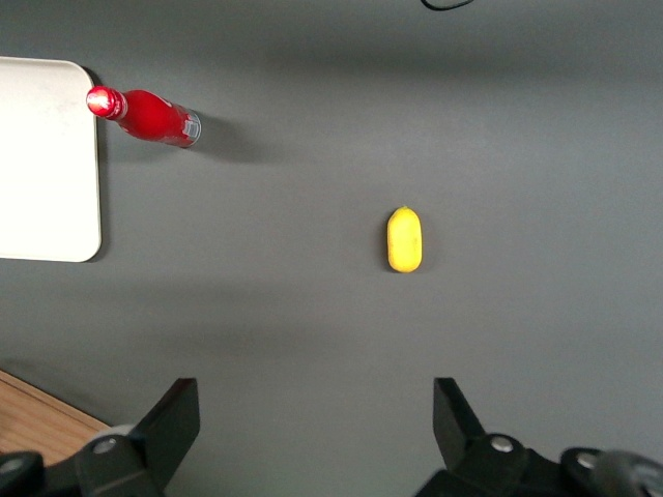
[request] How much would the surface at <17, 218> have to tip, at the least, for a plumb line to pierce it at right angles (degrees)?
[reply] 0 deg
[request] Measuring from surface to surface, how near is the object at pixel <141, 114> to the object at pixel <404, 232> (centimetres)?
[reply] 26.9 centimetres
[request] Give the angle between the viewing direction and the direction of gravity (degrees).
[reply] 9 deg
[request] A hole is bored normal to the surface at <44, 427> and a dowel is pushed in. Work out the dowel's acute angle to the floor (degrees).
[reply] 51 deg
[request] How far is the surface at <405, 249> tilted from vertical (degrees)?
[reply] 87 deg
